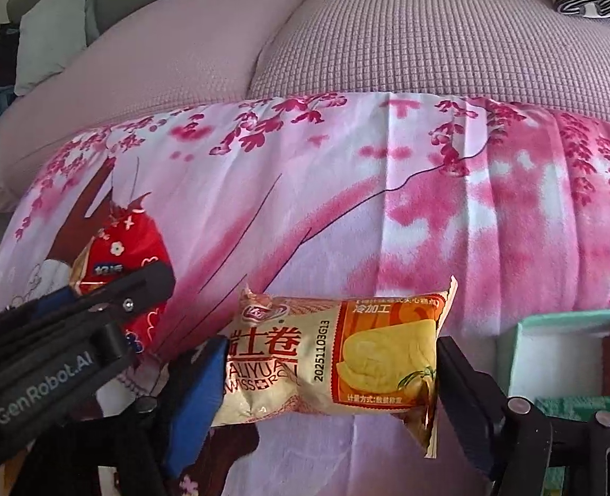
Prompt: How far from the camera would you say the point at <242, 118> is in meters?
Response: 0.248m from the camera.

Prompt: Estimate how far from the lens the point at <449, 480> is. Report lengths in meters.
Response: Around 0.109m.

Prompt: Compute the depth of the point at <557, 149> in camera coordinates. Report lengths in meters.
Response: Looks like 0.162m.

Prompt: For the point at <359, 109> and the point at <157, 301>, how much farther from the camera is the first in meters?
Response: About 0.095m.

